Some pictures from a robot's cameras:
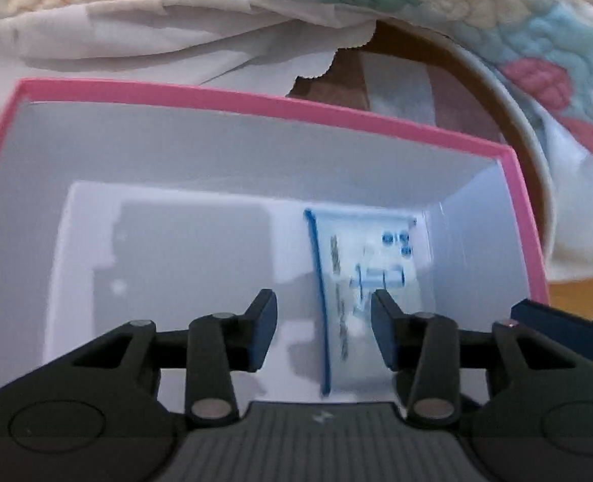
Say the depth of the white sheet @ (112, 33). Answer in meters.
0.179 metres
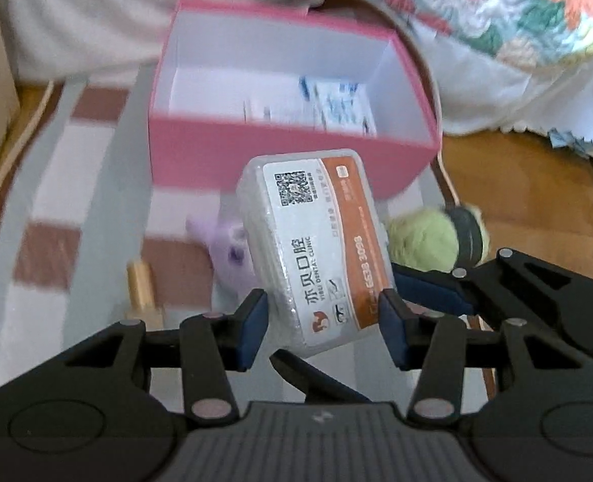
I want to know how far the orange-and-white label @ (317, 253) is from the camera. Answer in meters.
0.149 metres
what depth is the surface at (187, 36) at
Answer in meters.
0.398 metres
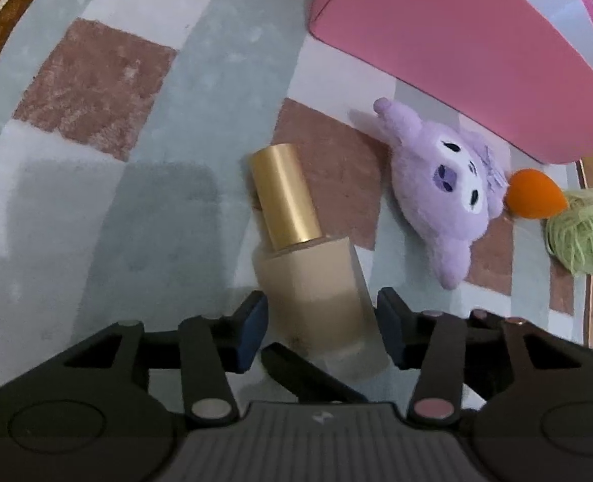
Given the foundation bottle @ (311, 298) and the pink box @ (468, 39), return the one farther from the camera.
The pink box
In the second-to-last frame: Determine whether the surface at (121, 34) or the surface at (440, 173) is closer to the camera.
The surface at (121, 34)
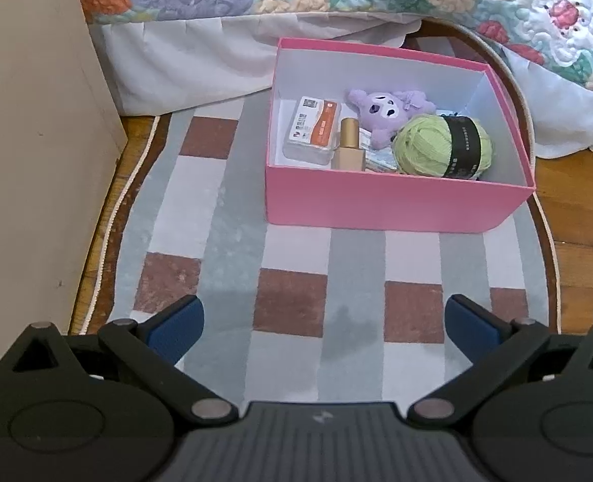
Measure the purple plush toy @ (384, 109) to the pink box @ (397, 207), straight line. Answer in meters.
0.149 metres
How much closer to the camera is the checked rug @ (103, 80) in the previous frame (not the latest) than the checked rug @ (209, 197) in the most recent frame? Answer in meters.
0.272 metres
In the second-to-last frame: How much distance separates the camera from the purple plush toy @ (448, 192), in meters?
0.182 metres
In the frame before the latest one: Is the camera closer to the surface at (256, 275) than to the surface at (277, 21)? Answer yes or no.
Yes
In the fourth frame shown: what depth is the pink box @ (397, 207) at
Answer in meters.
0.369 metres
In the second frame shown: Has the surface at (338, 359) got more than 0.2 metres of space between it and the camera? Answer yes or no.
Yes
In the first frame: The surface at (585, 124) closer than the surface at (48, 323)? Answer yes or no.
Yes
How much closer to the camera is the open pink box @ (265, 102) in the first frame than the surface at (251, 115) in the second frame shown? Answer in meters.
0.263 metres
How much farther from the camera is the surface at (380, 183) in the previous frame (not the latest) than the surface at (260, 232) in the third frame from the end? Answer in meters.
0.059 metres
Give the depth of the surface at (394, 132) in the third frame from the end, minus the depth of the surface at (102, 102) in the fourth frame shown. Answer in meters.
0.062 metres
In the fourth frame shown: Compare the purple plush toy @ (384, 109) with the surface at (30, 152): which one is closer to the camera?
The surface at (30, 152)
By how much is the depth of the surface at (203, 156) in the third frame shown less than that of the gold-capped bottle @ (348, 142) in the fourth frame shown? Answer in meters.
0.255 metres
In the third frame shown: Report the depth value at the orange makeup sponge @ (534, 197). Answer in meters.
0.234 metres
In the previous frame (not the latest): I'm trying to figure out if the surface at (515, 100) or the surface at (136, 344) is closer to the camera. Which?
The surface at (136, 344)
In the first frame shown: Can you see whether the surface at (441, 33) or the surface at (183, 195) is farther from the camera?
The surface at (183, 195)
